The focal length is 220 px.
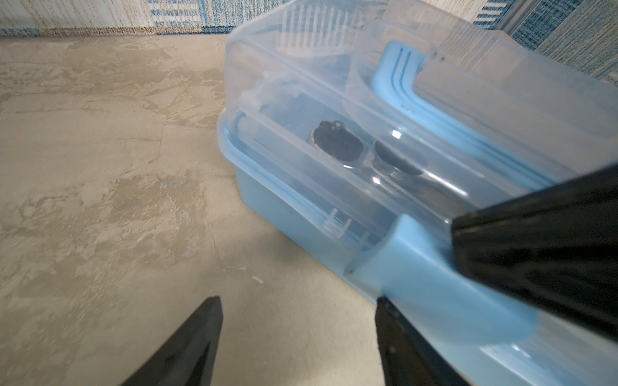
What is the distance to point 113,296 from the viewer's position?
14.7cm

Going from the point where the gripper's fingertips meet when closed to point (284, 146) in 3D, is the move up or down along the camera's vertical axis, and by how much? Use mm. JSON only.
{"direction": "up", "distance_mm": 71}

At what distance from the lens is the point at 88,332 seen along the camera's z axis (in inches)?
5.35

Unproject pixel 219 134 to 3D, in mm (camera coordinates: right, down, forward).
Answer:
(-47, -29, 133)

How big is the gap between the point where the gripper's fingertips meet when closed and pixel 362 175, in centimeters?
6.7

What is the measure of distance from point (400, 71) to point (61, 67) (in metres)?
0.35

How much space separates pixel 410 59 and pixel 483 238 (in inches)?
3.43

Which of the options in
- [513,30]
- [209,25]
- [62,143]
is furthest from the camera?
[513,30]

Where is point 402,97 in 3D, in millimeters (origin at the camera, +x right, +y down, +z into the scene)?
(45, -35, 91)

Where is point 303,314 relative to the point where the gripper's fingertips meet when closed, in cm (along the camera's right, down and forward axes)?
(0.5, 3.6, 6.3)

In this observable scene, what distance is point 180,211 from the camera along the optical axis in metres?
0.18

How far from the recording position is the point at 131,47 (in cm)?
27.8

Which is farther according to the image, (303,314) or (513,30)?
(513,30)

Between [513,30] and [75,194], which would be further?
[513,30]

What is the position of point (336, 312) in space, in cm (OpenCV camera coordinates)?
(2.9, 8.8, 16.1)

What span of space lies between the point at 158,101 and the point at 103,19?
181 mm

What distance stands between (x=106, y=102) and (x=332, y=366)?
309 millimetres

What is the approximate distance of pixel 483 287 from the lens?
6.9 centimetres

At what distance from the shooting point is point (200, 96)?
0.25 metres

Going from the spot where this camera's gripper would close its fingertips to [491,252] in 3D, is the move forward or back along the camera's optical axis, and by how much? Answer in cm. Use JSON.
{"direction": "back", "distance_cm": 3.7}

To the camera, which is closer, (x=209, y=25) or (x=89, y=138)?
(x=89, y=138)

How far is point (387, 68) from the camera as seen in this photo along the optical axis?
100 mm

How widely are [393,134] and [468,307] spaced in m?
0.06

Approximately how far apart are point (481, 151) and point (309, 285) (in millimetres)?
134

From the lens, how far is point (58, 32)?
0.947 ft

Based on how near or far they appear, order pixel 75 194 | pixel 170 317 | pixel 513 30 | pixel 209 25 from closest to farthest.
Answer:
pixel 170 317
pixel 75 194
pixel 209 25
pixel 513 30

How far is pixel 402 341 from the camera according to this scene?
71 mm
